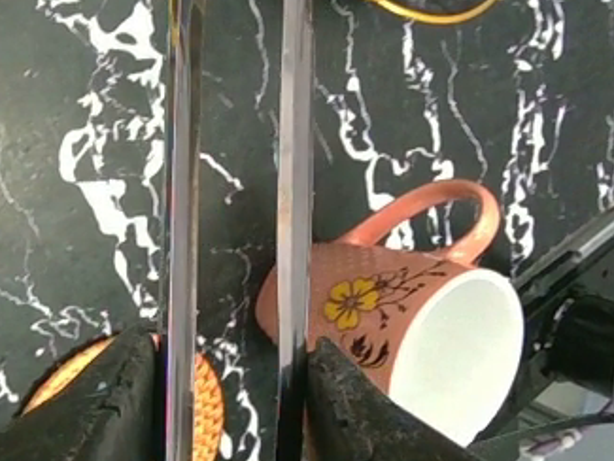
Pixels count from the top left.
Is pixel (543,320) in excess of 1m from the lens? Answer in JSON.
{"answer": false}
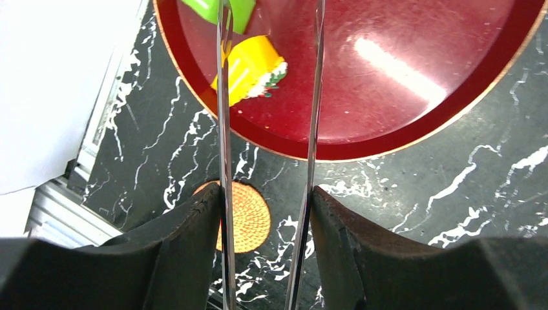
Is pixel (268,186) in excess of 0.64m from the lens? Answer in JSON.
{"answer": false}
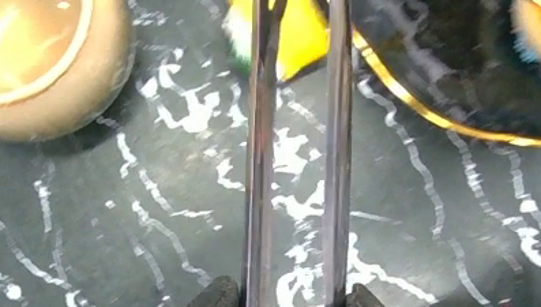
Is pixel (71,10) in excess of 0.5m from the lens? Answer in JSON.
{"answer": false}
